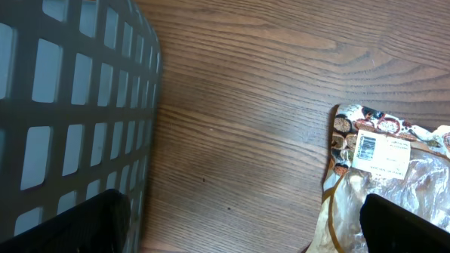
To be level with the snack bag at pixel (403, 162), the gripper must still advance 5.0 in.
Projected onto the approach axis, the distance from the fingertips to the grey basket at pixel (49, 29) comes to 1.6 in.
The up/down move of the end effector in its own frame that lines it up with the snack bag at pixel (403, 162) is 2.9 in down.
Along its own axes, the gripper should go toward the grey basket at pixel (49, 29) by 3.3 in left and 2.4 in up.
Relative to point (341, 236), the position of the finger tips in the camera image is higher.
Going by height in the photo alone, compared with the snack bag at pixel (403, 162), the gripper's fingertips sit lower.
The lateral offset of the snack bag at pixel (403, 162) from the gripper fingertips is 6.3 in right.
